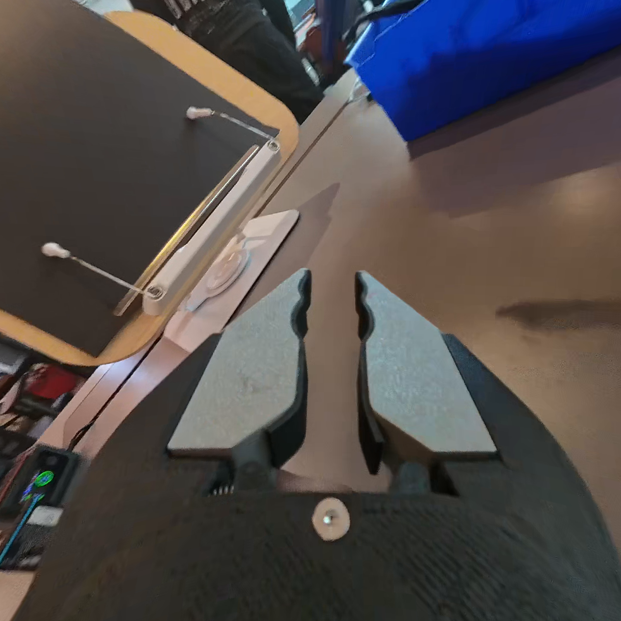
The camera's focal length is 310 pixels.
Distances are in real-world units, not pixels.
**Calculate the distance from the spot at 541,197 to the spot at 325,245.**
approx. 192 millimeters

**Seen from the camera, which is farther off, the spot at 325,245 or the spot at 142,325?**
the spot at 325,245

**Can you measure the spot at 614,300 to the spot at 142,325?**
approx. 312 millimeters

